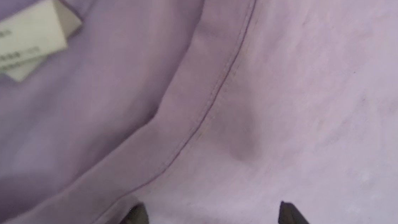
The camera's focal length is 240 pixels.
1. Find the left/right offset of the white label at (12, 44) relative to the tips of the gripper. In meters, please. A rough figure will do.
Close to 0.06m to the left.
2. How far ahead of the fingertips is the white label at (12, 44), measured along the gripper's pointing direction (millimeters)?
Looks like 8mm.
